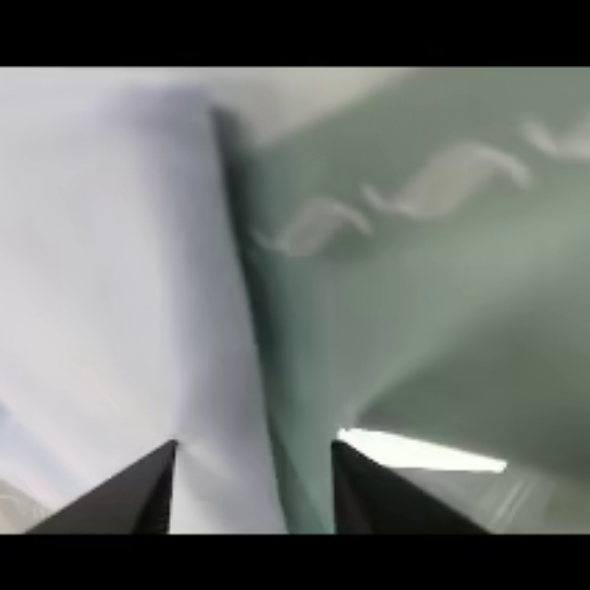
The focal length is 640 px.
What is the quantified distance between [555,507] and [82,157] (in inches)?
6.13

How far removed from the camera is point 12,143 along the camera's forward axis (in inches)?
8.03

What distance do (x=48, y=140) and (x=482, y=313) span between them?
137 millimetres

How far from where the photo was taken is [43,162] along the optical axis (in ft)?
0.65

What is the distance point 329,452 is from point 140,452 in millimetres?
83

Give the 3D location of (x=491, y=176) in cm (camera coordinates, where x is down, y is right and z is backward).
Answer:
(-2.2, 3.6, -12.4)

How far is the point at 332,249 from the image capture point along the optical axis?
6.13 inches

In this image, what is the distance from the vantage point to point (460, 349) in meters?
0.15

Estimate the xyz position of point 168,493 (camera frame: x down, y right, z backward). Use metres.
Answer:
(0.056, -0.035, -0.173)

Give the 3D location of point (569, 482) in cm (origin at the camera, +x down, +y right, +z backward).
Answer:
(4.1, 6.0, -14.3)

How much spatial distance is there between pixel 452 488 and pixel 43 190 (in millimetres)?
154

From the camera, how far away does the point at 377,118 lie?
0.13m

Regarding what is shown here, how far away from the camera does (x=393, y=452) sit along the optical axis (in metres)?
0.18

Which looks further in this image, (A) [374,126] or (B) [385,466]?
(B) [385,466]

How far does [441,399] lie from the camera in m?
0.16

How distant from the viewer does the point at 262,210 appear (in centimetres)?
16.4

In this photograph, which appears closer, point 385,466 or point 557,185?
point 557,185

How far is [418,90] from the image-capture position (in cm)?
12.5

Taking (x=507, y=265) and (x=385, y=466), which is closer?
(x=507, y=265)
